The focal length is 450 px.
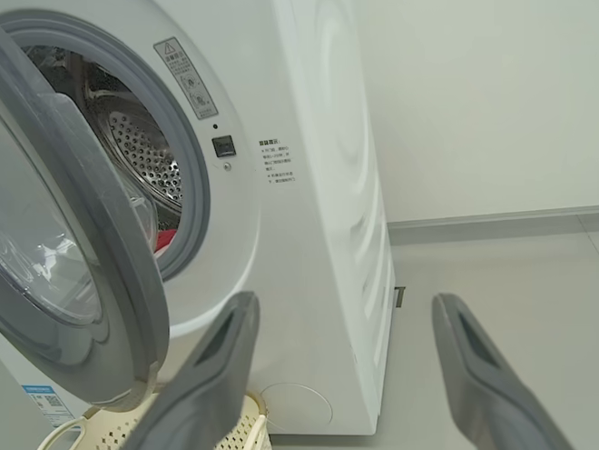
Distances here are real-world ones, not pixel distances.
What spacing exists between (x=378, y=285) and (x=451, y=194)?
1.290 ft

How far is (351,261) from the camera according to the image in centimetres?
54.9

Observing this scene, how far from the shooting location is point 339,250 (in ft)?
1.682

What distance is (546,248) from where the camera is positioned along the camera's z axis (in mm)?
1022

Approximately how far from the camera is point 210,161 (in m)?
0.495

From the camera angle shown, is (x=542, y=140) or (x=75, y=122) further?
(x=542, y=140)

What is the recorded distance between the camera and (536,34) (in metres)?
0.877

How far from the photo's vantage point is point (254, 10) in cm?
40.9

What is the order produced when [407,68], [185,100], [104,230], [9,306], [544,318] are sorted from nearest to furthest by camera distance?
1. [104,230]
2. [185,100]
3. [9,306]
4. [544,318]
5. [407,68]

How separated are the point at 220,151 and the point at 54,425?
0.611m

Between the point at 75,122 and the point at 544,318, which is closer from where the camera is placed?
the point at 75,122

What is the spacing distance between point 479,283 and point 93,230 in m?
0.846

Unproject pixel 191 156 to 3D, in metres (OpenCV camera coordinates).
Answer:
(-0.112, -0.069, 0.496)

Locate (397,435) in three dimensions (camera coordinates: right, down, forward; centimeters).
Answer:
(14.8, 31.5, 62.8)

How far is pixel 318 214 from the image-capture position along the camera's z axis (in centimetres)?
47.4

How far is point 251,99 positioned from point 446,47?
24.88 inches

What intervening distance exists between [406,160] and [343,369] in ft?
1.995

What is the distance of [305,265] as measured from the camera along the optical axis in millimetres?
502

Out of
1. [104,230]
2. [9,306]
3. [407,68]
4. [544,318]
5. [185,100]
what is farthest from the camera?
[407,68]

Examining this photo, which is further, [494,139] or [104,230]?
[494,139]

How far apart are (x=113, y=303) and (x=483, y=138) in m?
0.868

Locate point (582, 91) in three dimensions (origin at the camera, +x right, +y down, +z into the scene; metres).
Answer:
(0.558, -0.264, 0.897)

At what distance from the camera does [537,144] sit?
96.0 centimetres
